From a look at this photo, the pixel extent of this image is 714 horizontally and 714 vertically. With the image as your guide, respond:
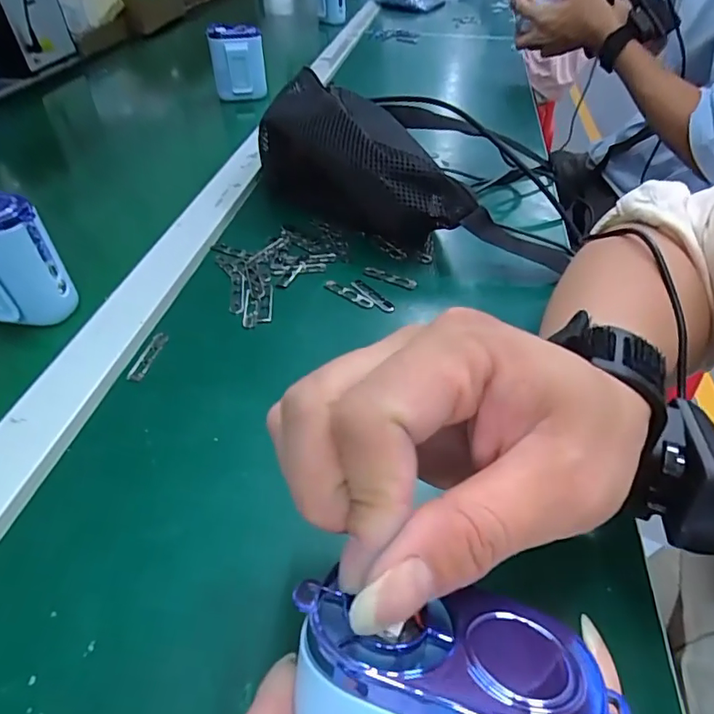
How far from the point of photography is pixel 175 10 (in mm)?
1136

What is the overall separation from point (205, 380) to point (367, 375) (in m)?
0.203

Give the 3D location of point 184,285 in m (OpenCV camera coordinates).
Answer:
(-0.131, -0.054, 0.373)

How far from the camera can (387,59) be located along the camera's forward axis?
946 millimetres

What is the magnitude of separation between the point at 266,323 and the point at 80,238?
64.8cm

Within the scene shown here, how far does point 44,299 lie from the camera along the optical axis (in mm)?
332

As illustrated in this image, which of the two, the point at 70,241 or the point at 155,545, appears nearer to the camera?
the point at 155,545

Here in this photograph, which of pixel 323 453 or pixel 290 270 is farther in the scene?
pixel 290 270

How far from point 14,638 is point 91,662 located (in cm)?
3.6

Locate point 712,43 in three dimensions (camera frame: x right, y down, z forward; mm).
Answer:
(452, -398, 625)

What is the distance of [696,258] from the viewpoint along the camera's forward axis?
26.1 centimetres

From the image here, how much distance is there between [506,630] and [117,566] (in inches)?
7.05

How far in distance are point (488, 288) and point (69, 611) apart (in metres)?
0.327

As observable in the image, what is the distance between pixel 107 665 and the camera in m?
0.194

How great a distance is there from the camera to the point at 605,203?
0.791 meters

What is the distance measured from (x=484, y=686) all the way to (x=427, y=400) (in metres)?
0.061

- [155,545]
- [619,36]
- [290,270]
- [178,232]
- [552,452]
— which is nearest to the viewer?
[552,452]

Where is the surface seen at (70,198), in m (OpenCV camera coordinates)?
(-0.476, -0.264, 0.816)

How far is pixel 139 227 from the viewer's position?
0.811 m

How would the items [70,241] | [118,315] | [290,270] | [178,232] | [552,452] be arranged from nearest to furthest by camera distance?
[552,452], [118,315], [290,270], [178,232], [70,241]

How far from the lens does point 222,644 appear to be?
0.198 meters

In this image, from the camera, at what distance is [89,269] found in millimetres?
820

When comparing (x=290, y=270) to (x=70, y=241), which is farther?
(x=70, y=241)
